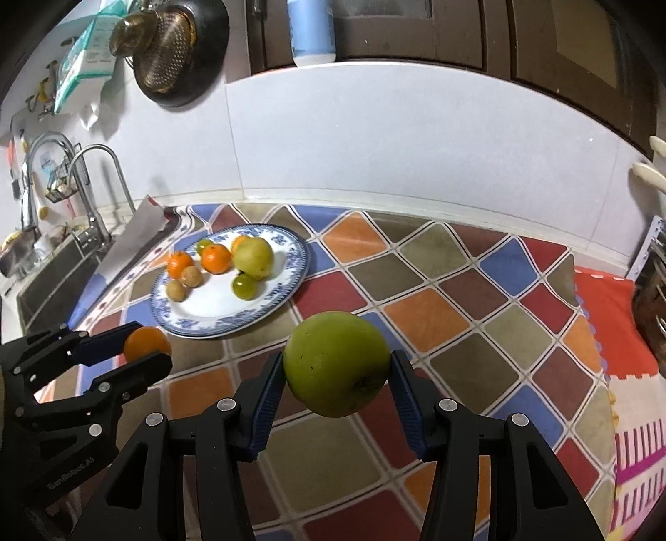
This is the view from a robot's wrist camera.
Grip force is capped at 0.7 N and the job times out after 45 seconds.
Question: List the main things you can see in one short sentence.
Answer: I can see a plate of small fruits, a green fruit in a black gripper, an orange fruit, a sink with taps and a hanging pan.

Question: Which is more close to camera, the plate at 287,286 or pixel 296,157? Return JSON.
Answer: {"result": "plate at 287,286"}

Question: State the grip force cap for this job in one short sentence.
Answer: The grip force is capped at 0.7 N.

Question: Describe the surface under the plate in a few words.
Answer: A multicoloured, diamond-patterned countertop.

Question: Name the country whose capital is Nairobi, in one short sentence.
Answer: Nairobi is the capital of Kenya.

Question: in the picture how much farther away the orange at 145,341 is than pixel 318,379
(in inches) Return JSON.
Answer: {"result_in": 0.9}

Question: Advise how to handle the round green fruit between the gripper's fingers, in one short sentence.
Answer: Hold it with gentle, even pressure on both sides so it doesn't bruise or slip.

